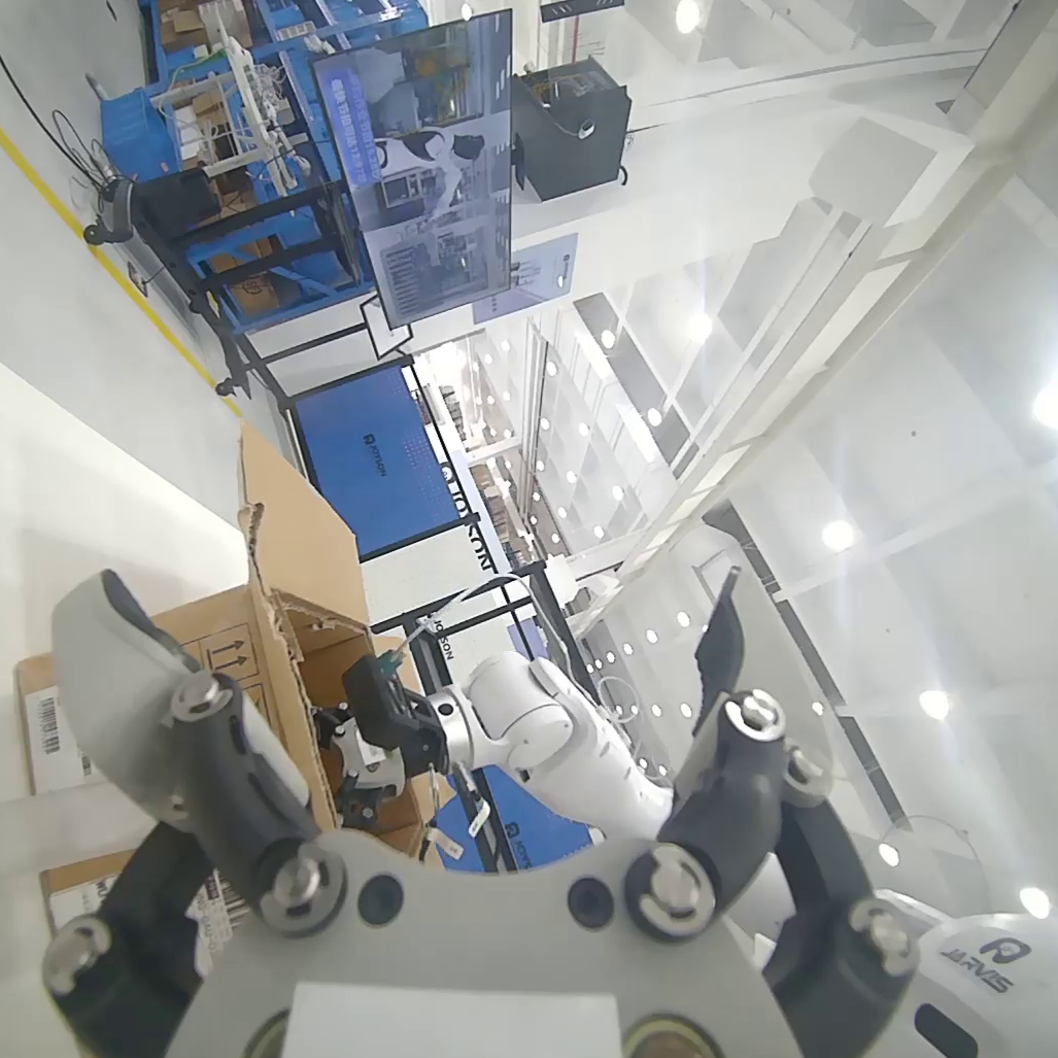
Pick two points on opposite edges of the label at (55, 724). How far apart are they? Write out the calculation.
True span ≈ 6.1 cm
Edge pixels: (48, 688), (69, 787)
Apparent span = √((69 - 48)² + (787 - 688)²) = 101 px
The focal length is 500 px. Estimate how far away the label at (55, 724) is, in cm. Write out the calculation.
Distance = focal length × true span / apparent span = 500 × 6.1 / 101 = 30.2 cm
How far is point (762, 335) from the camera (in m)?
4.43
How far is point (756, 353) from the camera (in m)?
4.59
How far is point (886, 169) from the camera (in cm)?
332.3
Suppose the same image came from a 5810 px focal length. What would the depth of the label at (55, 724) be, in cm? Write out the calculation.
Distance = focal length × true span / apparent span = 5810 × 6.1 / 101 = 350.9 cm
